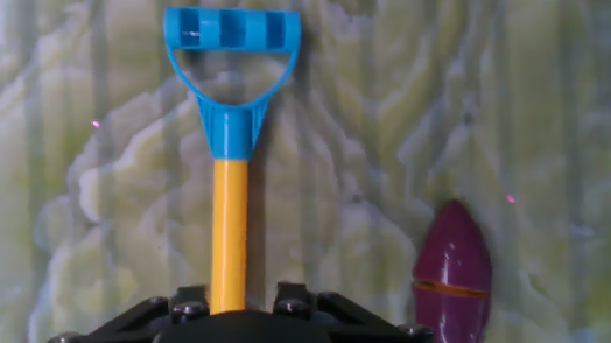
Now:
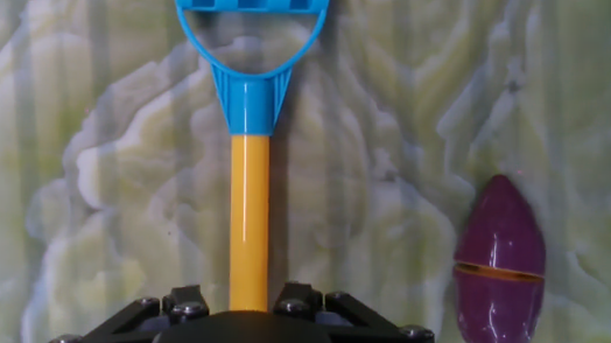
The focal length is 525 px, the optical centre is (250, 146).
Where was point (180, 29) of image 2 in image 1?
[169, 65]
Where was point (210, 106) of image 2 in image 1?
[196, 133]
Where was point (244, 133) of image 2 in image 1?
[225, 158]
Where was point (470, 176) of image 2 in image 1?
[429, 200]
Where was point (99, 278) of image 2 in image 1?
[97, 285]
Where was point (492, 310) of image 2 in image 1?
[443, 323]
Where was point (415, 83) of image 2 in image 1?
[379, 114]
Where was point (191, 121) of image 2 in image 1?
[180, 146]
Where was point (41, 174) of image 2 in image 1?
[47, 191]
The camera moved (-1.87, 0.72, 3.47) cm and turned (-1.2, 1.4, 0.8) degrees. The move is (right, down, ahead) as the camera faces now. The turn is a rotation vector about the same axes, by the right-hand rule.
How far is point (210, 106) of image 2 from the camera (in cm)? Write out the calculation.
Match in image 1: (196, 133)
Lens distortion: small
Without the rotation = (196, 133) rotated by (1.2, -1.4, -0.8) degrees = (183, 123)
Shift in x = 183 - 210 = -27 px
Pixels from centre = 183 - 250 = -67 px
Depth = (focal length · move right - pixels from centre · move ahead) / shift = (525 · (-1.87) - (-67) · 3.47) / (-27) = (-981.75 - (-232.49)) / (-27) = -749.26 / (-27) = 27.8 cm
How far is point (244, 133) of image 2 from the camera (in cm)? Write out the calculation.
Match in image 1: (225, 158)
Lens distortion: small
Without the rotation = (225, 158) rotated by (1.2, -1.4, -0.8) degrees = (212, 147)
Shift in x = 212 - 244 = -32 px
Pixels from centre = 212 - 250 = -38 px
Depth = (focal length · move right - pixels from centre · move ahead) / shift = (525 · (-1.87) - (-38) · 3.47) / (-32) = (-981.75 - (-131.86)) / (-32) = -849.89 / (-32) = 26.6 cm
